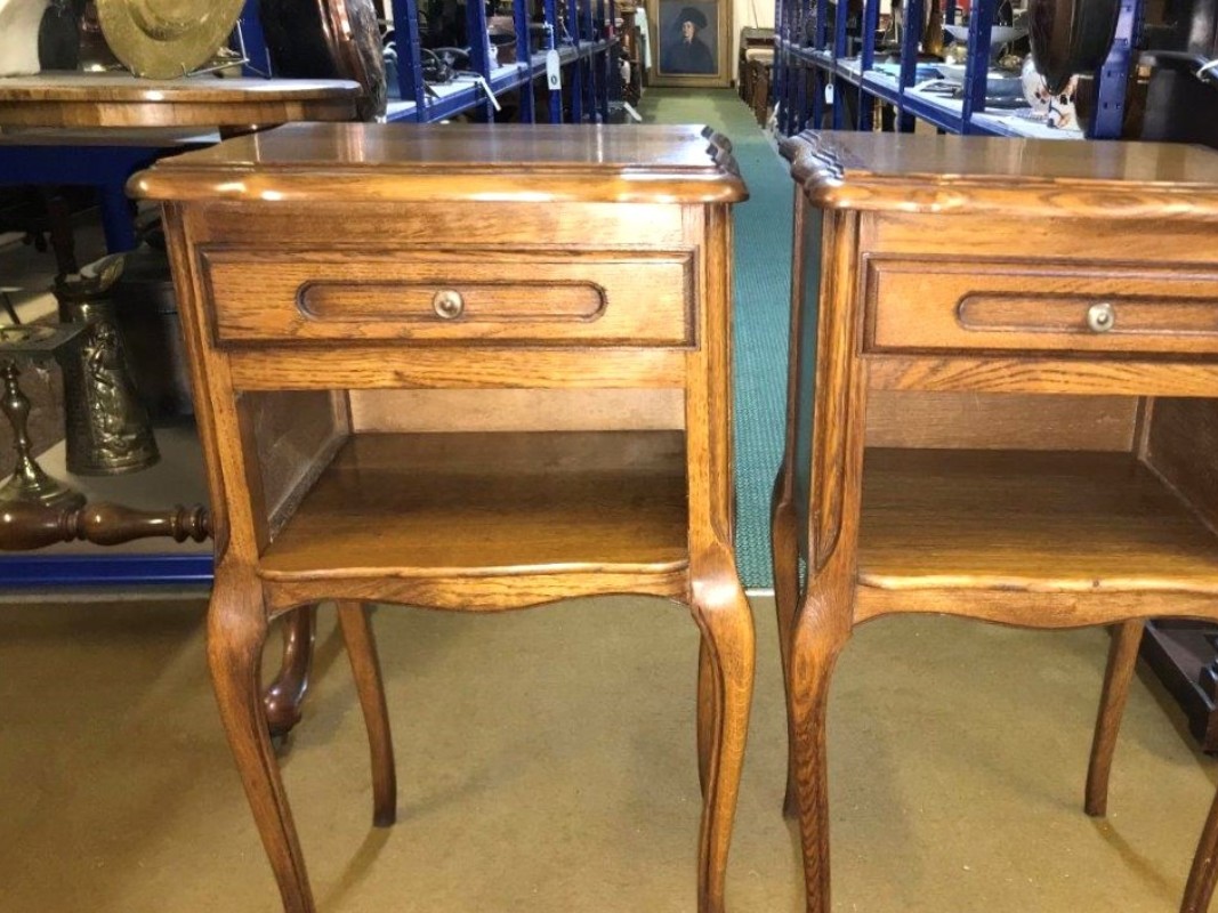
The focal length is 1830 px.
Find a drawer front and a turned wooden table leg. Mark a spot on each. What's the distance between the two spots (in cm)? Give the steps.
Drawer front: pixel (452, 299), depth: about 126.1 cm
Turned wooden table leg: pixel (267, 782), depth: about 140.2 cm
Difference across the image: about 38.3 cm
Depth difference = 140.2 - 126.1 = 14.1 cm
Total distance = sqrt(difference across the image^2 + depth difference^2) = sqrt(38.3^2 + 14.1^2) = 40.8 cm
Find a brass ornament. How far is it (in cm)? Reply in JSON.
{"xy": [103, 380], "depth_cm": 216.7}
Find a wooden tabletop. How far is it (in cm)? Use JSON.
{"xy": [458, 164], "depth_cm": 124.0}
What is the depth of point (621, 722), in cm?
196.3
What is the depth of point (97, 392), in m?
2.173
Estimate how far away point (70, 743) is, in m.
1.888
